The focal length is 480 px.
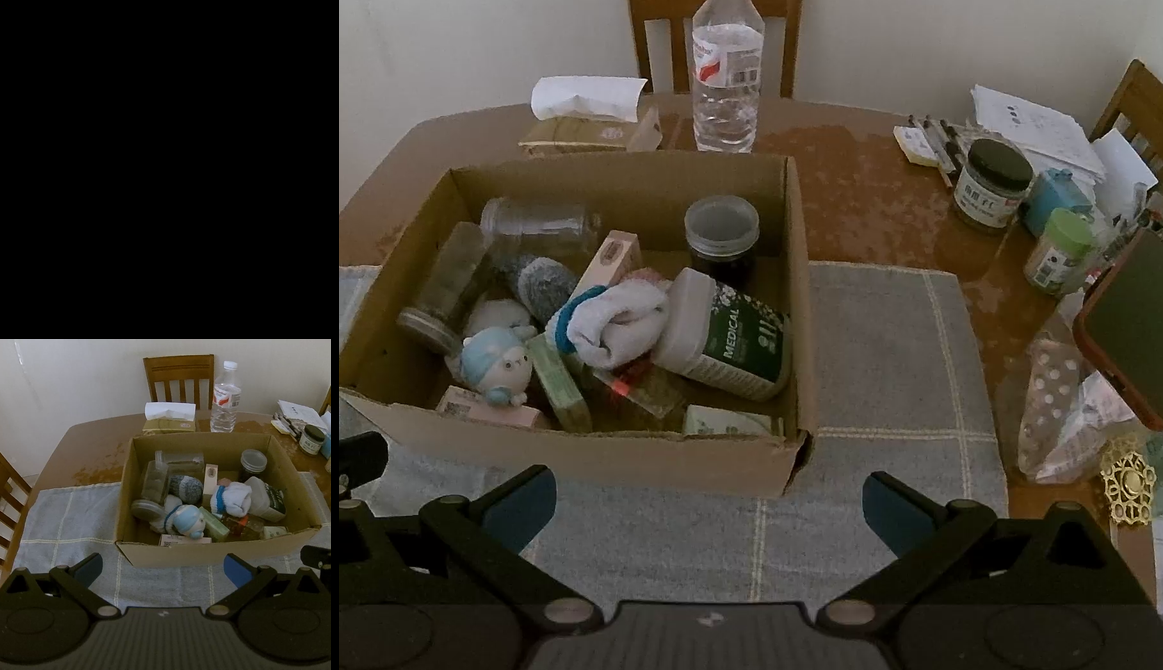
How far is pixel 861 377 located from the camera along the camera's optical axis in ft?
1.148

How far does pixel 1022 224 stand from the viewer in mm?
474

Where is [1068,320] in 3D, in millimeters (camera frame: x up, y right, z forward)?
(12, 203, 256)

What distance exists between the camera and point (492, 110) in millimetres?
598

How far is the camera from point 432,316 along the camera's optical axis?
0.271 meters

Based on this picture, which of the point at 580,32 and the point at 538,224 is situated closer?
the point at 538,224

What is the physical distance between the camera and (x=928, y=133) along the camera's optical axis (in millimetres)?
551

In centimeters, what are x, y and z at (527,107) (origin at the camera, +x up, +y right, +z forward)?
(34.6, -32.6, 59.6)

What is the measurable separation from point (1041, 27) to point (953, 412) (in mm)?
1106

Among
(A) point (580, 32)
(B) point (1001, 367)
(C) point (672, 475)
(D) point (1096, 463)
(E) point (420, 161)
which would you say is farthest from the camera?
(A) point (580, 32)

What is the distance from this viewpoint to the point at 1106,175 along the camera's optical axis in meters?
0.834

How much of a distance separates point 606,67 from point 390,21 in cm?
67.5

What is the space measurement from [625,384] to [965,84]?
3.822 ft

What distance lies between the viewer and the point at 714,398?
1.033ft

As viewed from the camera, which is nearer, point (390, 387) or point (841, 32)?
point (390, 387)

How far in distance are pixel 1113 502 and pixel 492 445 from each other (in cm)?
45.2

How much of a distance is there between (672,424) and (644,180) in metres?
0.187

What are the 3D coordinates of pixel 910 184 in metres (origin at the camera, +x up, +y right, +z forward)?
(0.170, 0.181, 0.498)

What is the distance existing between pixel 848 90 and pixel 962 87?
29.6cm

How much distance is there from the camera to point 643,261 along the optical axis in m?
0.405

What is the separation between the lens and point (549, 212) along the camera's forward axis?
33.8 centimetres

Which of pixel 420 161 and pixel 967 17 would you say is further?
pixel 967 17

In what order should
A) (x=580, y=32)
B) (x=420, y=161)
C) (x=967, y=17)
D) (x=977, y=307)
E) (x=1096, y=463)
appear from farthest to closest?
1. (x=580, y=32)
2. (x=967, y=17)
3. (x=420, y=161)
4. (x=977, y=307)
5. (x=1096, y=463)
